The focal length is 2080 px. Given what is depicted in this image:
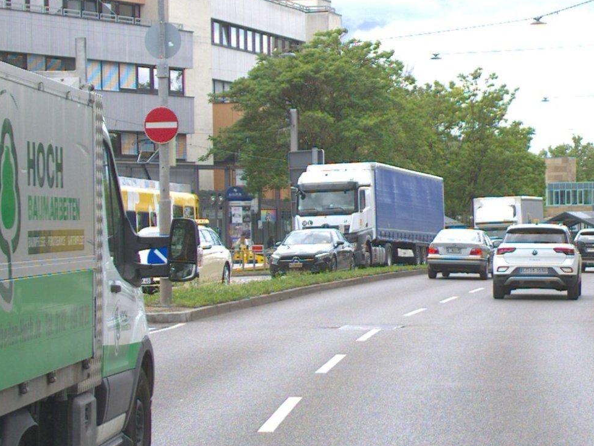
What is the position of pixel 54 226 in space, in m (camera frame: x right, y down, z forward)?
(-0.98, 0.01, 8.45)

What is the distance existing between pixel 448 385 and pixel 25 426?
1033 centimetres

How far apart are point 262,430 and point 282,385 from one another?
4.00m

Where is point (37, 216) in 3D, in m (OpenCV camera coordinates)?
(-1.01, -0.02, 8.16)

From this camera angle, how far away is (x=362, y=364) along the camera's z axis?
21739mm

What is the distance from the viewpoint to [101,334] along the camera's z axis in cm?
1009

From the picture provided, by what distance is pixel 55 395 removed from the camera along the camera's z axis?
27.9ft

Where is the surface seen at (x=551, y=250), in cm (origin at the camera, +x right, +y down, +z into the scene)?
(513, 55, 4189)

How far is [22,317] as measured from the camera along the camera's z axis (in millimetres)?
7819

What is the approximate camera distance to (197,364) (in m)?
21.5

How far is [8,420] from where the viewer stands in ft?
25.3

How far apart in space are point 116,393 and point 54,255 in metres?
2.15

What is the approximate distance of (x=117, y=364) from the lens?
417 inches

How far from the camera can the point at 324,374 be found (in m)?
20.4

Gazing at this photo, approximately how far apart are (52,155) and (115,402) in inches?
89.8

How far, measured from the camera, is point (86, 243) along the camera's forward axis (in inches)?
383

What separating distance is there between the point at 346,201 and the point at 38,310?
67.8 metres

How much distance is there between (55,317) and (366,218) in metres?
67.3

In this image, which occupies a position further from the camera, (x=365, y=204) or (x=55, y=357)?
(x=365, y=204)
